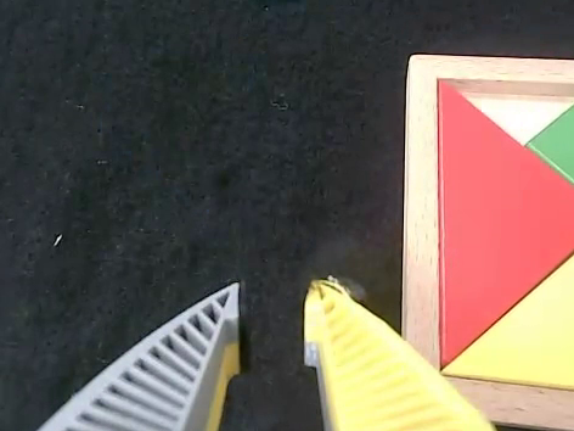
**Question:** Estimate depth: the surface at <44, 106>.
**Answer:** 20.3 centimetres.

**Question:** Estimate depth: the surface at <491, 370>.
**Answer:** 14.8 centimetres.

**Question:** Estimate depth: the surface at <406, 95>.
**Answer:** 19.3 centimetres.

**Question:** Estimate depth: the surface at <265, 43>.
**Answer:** 20.9 centimetres.

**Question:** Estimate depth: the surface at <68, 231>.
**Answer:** 18.1 centimetres.

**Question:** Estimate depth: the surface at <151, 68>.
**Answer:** 20.8 centimetres.

